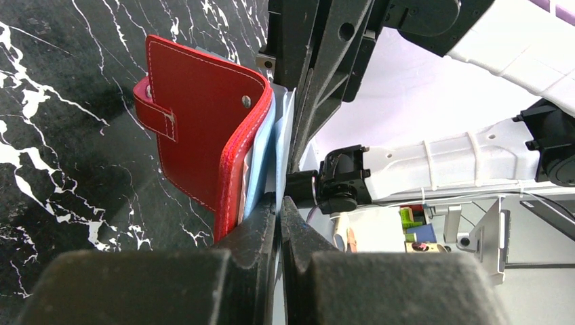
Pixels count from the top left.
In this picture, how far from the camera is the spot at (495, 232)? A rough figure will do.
68 centimeters

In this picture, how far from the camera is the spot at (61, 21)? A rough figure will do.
19 centimeters

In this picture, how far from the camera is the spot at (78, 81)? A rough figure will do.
19 centimeters

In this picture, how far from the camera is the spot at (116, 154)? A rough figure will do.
21 centimeters

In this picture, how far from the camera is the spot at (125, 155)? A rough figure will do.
22 centimeters

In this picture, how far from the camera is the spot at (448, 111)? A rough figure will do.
64 centimeters

